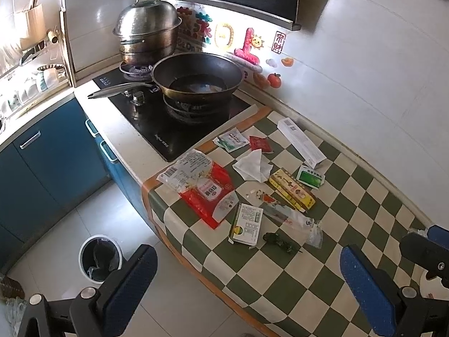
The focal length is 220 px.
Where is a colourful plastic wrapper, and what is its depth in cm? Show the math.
Pixel: (201, 182)
Opposite edges: (176, 161), (230, 210)
Size in pixels = √((230 - 176)² + (210 - 161)²) = 73 px
Actual size ≈ 18.8 cm
Depth = focal length × actual size / size in pixels = 220 × 18.8 / 73 = 56.7 cm
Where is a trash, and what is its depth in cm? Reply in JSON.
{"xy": [253, 166], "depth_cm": 60.8}
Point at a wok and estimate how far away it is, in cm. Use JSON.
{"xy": [189, 77], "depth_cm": 73.3}
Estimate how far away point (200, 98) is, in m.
0.592
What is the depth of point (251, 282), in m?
0.427
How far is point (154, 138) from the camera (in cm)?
61.7
